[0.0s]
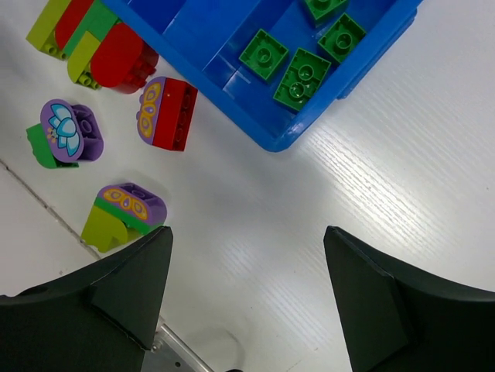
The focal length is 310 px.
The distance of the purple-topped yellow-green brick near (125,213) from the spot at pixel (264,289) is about 15.6 cm.
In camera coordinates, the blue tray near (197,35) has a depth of 29.0 cm.
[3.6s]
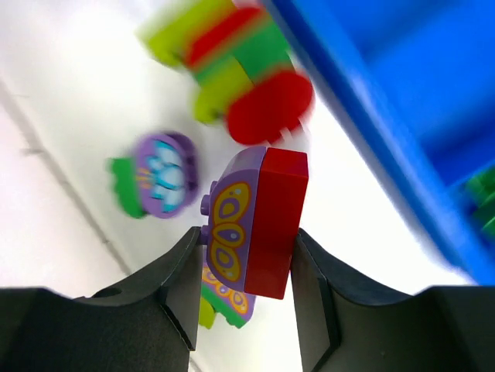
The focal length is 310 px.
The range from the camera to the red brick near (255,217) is 12.4 cm.
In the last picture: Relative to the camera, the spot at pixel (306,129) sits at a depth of 23.0 cm.
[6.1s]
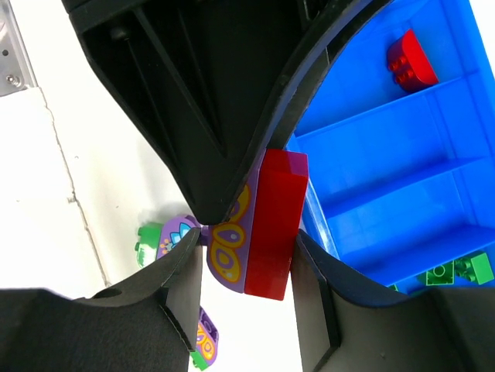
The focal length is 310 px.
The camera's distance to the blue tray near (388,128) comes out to 34.4 cm.
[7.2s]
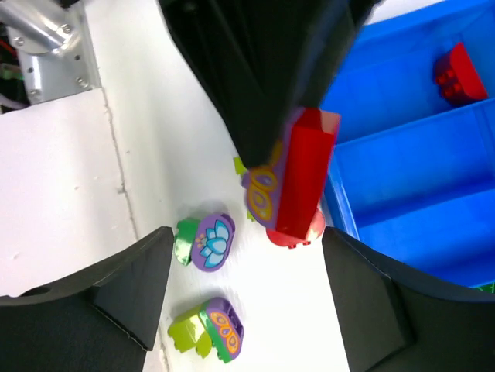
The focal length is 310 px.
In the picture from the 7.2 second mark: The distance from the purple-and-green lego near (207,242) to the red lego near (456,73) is 31.0 cm.
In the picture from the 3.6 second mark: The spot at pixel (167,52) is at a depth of 20.4 cm.
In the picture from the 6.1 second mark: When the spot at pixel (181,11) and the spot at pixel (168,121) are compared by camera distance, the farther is the spot at pixel (168,121).
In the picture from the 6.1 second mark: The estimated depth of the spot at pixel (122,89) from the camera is 9.3 cm.
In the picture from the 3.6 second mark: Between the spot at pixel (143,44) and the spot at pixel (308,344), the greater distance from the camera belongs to the spot at pixel (143,44).
